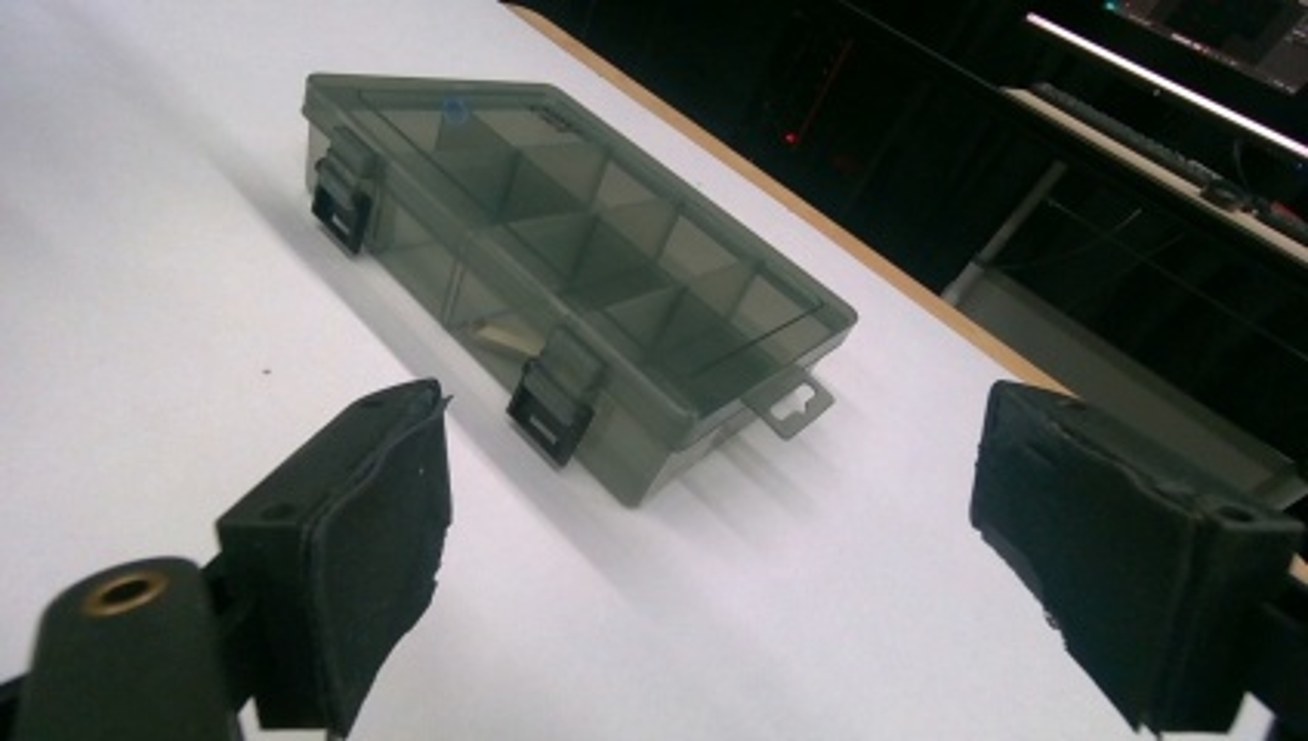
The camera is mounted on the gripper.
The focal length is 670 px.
<question>Which way should the camera pan to bring the black latch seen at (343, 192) to the middle of the frame: left or right?</question>
<answer>left</answer>
<question>Would a small pan to the right move the black latch closer to the edge of the picture?</question>
<answer>yes</answer>
